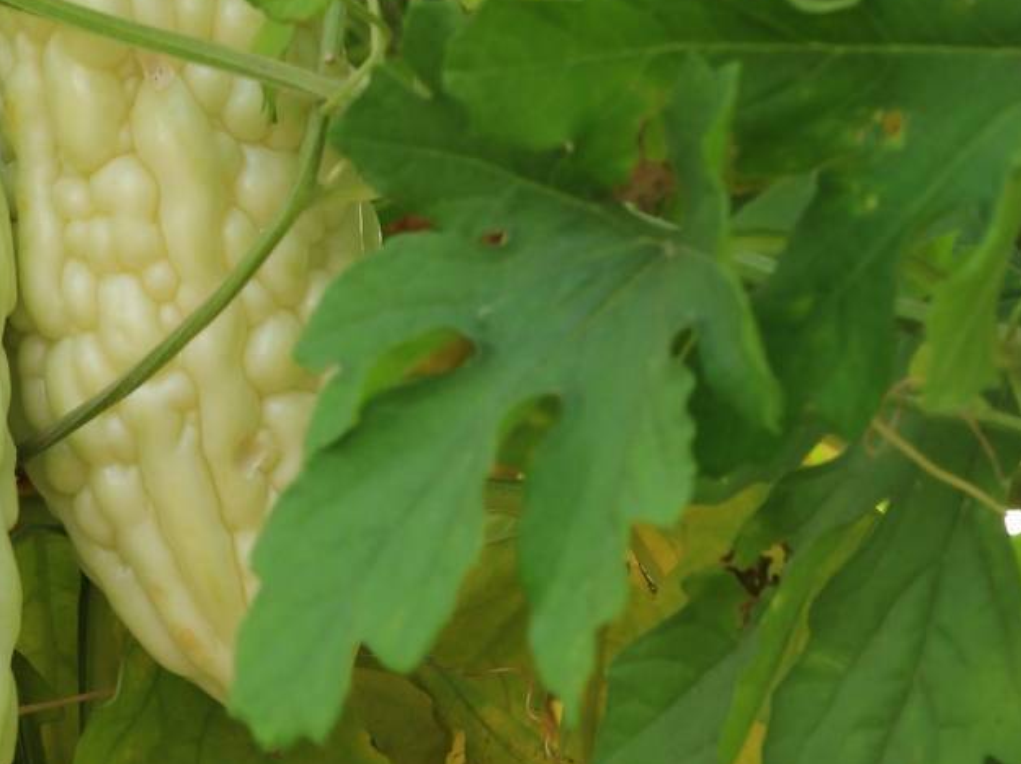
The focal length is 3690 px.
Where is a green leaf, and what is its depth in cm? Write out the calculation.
Pixel: (441, 430)
Endpoints: (283, 741), (699, 71)
Size in the image = √((699 − 283)² + (741 − 71)²) = 789 px
Actual size ≈ 11.8 cm
Distance = focal length × actual size / size in the image = 3690 × 11.8 / 789 = 55.2 cm
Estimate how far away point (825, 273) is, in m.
0.56
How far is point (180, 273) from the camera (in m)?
0.63
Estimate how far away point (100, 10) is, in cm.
63.0
